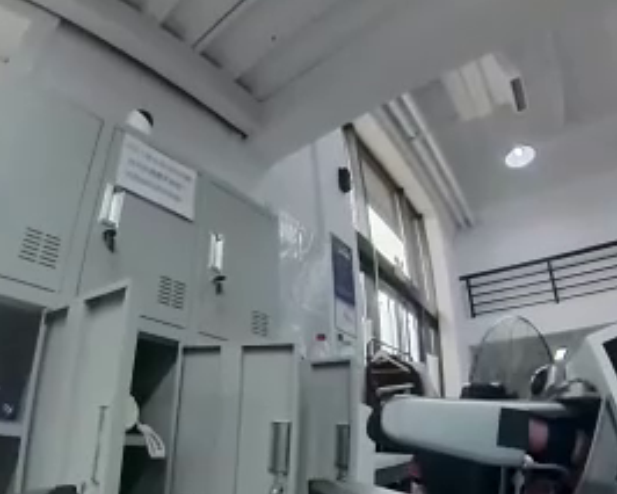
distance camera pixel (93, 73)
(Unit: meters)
Relative to the camera, pixel (93, 73) sits at a depth of 1.24 meters.

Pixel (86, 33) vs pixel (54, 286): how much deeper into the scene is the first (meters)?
From the camera, pixel (86, 33) is more distant than pixel (54, 286) by 0.78 meters.

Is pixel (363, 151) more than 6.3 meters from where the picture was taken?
No

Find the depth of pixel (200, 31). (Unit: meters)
From the lens, pixel (200, 31) is about 1.58 meters away.

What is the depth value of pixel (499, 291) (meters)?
The distance from the camera to pixel (499, 291) is 5.72 meters.

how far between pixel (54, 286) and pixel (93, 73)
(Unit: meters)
distance from pixel (54, 286) to pixel (93, 73) is roughly 1.19 meters

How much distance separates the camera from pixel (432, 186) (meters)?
Along the camera's viewing axis, pixel (432, 186) is 6.02 meters out.

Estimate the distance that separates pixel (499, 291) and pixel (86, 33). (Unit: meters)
Pixel (499, 291) and pixel (86, 33) are 6.21 meters apart.

